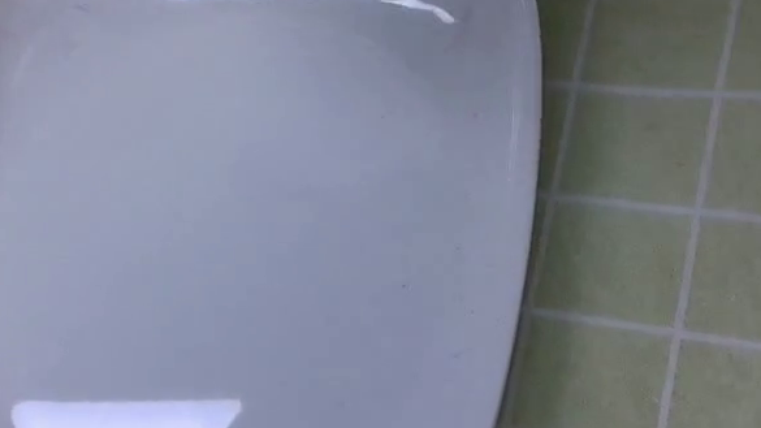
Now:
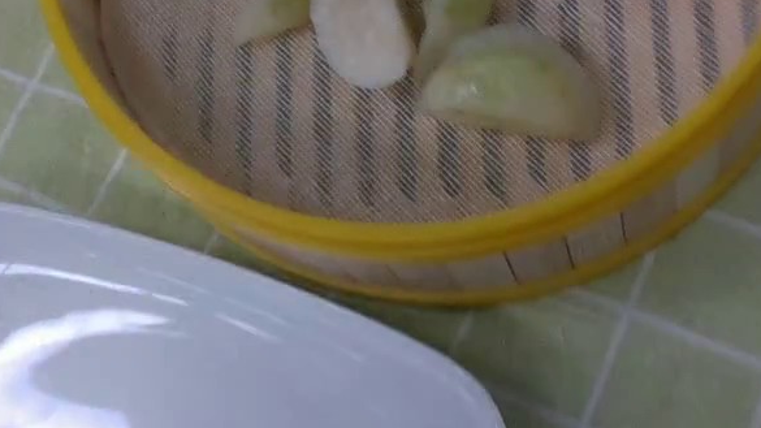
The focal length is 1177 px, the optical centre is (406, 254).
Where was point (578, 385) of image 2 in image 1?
out of view
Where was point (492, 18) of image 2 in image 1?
out of view
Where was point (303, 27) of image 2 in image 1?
out of view
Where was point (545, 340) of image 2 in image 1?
out of view
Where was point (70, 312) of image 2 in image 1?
[129, 23]
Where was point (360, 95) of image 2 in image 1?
out of view
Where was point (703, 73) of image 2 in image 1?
out of view
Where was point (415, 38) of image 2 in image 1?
out of view
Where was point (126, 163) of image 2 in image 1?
out of view
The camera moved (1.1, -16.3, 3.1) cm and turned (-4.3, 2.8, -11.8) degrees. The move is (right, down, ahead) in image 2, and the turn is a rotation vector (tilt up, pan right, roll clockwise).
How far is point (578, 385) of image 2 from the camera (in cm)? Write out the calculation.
Same point in image 1: out of view, so can't triangulate
Depth: about 37.0 cm
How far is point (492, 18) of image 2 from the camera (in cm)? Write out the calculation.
Same point in image 1: out of view, so can't triangulate
Depth: about 38.0 cm
